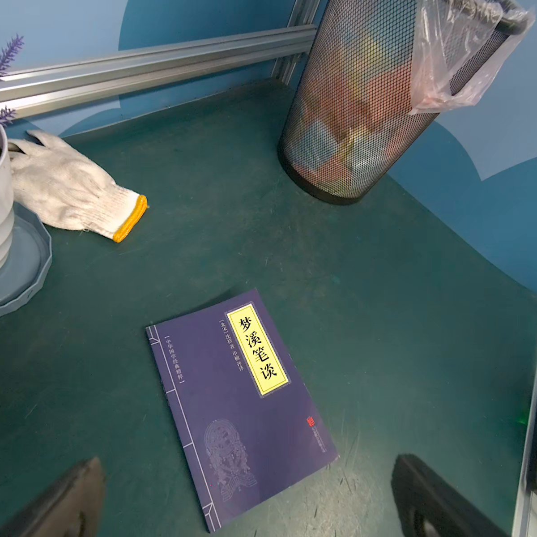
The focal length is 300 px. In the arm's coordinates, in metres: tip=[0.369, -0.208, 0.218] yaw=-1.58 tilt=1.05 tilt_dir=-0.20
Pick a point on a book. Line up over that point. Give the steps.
Book: pixel (256, 441)
Spot straight below the gripper: (178, 466)
Error right in the image: about 0.070 m
Error up in the image: about 0.020 m
Image right, in the arm's axes = (cos(yaw), sin(yaw)) = (cos(-1.58), sin(-1.58)) = (-0.009, -1.000)
Image up, in the arm's axes = (-sin(yaw), cos(yaw)) = (1.000, -0.009)
Move = error right * image right + error up * image up = 0.070 * (-0.009, -1.000) + 0.020 * (1.000, -0.009) = (0.019, -0.070) m
Goal = tip + move = (0.369, -0.208) + (0.019, -0.070) = (0.388, -0.278) m
Distance to move = sqrt(0.019^2 + (-0.070)^2) = 0.073 m
Lined up to begin with (within 0.02 m)? 0.073 >= 0.02, so no
